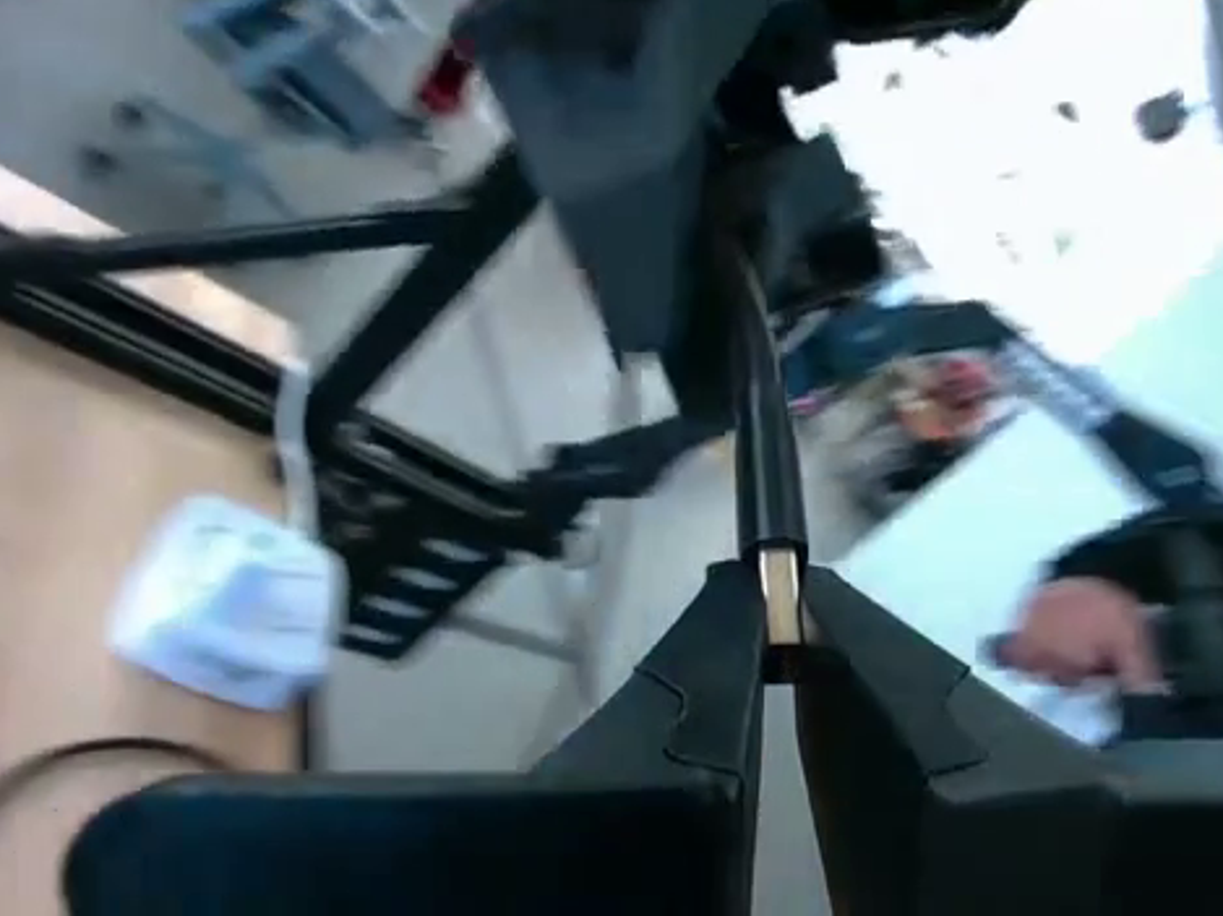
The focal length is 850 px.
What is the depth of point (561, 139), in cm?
16.6
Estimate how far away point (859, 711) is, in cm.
7.1
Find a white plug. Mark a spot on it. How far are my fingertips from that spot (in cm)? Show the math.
Where the fingertips would meet: pixel (767, 601), depth ≈ 11.0 cm
White plug: pixel (233, 588), depth ≈ 46.0 cm
Ahead = object depth − fingertip depth = 46.0 − 11.0 = 35.0 cm
Right of the fingertips ≈ -26.0 cm
Down from the fingertips ≈ 5.5 cm
Distance = √(ahead² + right² + down²) = √(35.0² + (-26.0)² + 5.5²) = 43.9 cm
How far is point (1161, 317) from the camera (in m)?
2.955
